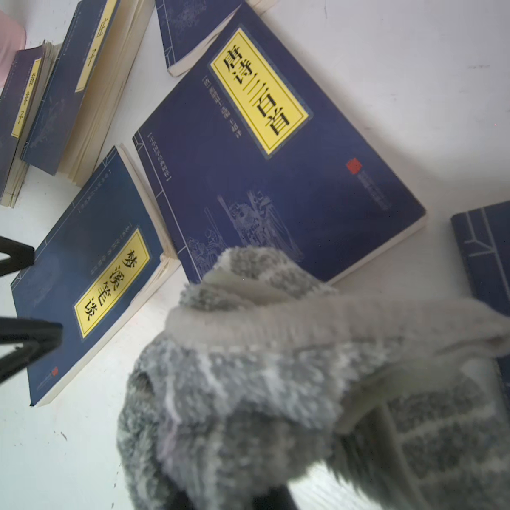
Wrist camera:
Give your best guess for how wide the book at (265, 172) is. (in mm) About 131 millimeters.
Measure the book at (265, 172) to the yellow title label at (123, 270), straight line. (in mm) About 130 millimeters.
